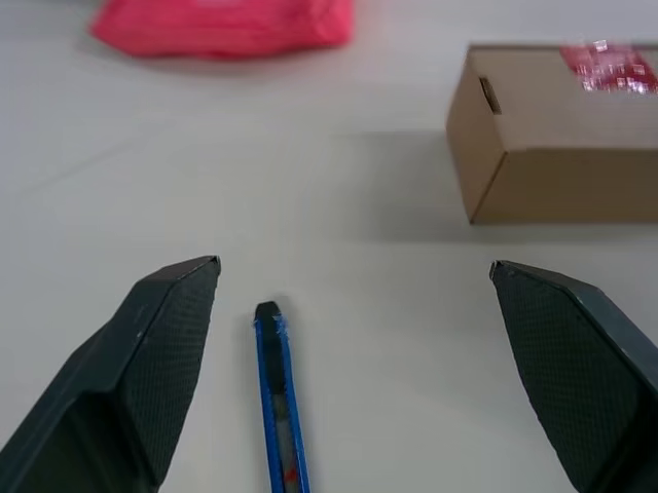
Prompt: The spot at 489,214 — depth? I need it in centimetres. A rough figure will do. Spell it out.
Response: Twenty-three centimetres.

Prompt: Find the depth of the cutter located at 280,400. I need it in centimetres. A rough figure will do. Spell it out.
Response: Eighteen centimetres.

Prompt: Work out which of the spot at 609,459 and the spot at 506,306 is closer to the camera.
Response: The spot at 609,459.

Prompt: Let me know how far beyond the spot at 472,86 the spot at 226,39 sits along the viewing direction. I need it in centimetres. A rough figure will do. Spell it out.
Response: Nine centimetres.

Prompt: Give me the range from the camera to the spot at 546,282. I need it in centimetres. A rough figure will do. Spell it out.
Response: Eight centimetres.

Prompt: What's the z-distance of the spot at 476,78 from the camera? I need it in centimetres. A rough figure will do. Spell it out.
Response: Twenty-three centimetres.

